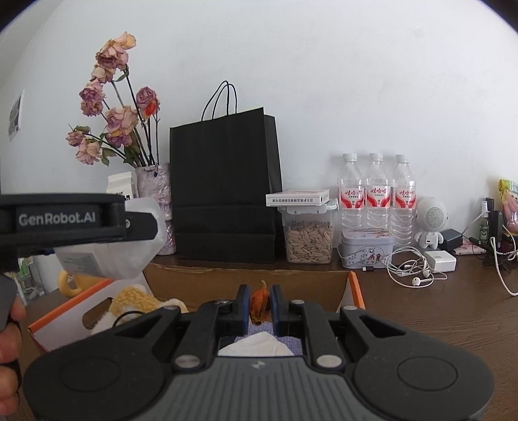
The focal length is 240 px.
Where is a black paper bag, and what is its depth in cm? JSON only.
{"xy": [225, 165], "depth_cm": 49.9}
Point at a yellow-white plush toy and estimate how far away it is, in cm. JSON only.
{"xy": [133, 299], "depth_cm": 23.0}
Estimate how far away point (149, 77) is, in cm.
59.8
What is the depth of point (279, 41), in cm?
47.6
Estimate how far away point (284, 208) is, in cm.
47.1
